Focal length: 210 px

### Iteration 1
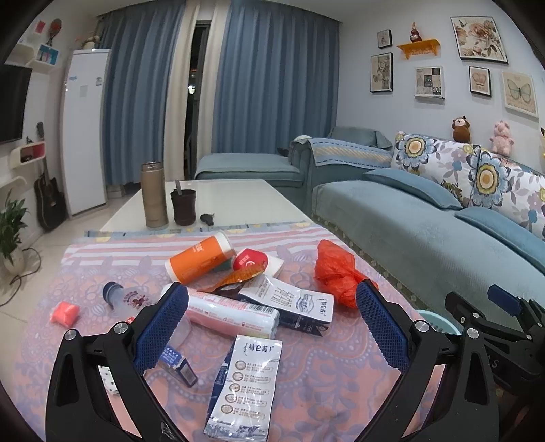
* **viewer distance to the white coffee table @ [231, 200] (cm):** 81.2
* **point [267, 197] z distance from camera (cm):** 88.1

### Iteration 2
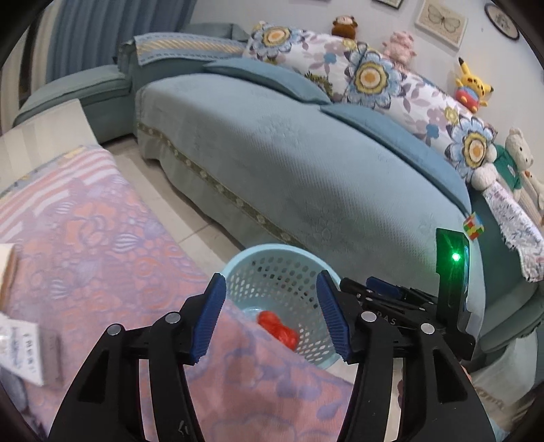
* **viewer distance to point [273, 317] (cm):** 49.2
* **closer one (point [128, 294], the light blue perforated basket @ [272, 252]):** point [128, 294]
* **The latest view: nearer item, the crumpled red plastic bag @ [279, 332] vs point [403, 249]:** point [403, 249]
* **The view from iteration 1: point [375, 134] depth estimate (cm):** 168.6
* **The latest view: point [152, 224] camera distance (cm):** 20.3
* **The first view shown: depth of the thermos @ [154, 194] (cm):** 50.3
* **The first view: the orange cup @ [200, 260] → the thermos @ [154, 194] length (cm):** 31.2
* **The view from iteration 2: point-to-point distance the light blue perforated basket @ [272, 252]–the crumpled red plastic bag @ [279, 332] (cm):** 19.3
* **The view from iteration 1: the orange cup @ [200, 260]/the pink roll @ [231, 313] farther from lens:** orange cup
